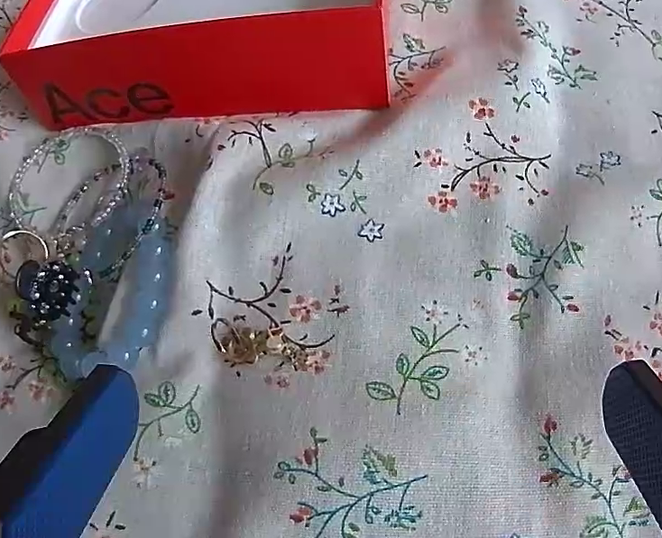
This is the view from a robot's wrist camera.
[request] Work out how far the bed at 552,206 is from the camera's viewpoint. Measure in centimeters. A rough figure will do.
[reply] About 21 centimeters from the camera.
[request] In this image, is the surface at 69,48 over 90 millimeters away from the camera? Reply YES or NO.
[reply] YES
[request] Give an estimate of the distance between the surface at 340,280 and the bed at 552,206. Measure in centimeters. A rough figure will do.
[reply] About 9 centimeters, straight-line.
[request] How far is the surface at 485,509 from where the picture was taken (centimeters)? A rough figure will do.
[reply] 16 centimeters or so.
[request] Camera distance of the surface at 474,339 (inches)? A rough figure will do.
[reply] Depth: 8 inches.
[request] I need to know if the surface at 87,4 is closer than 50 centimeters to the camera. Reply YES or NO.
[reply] YES
